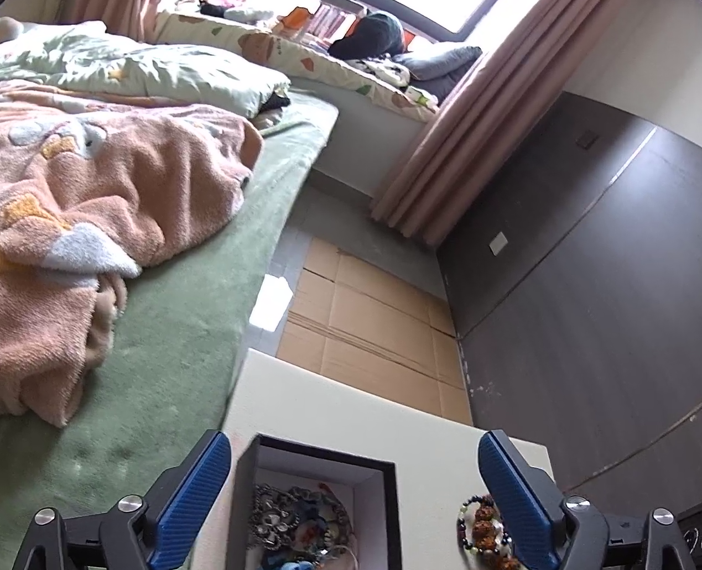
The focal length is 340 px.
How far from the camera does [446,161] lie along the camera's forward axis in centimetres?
146.8

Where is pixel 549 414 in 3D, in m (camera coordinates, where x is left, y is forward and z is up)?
(-0.549, 0.772, -0.337)

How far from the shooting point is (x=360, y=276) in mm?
1342

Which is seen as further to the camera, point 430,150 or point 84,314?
point 430,150

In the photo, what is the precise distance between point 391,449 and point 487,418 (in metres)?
0.84

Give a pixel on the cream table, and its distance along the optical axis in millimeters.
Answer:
(350, 397), 319 millimeters

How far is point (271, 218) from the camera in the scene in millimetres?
499

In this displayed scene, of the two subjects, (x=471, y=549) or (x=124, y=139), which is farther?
(x=124, y=139)

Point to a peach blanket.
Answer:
(46, 220)

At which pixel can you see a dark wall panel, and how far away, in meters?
(627, 314), 0.670 meters

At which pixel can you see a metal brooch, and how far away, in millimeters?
(267,507), 190 millimeters

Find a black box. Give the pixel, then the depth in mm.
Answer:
(393,540), 176 mm

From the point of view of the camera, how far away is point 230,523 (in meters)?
0.17

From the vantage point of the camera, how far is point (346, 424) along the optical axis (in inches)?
11.55

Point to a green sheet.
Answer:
(156,369)

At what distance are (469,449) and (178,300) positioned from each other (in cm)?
35.4

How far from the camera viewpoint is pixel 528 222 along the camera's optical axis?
1223mm

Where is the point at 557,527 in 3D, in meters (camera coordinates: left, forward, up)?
(-0.049, 0.053, -0.054)

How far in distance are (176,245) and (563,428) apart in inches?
36.40

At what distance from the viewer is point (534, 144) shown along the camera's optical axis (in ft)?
4.50

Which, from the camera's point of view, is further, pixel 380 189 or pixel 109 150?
pixel 380 189

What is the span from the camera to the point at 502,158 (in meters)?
1.44

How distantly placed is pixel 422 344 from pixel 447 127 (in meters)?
0.94
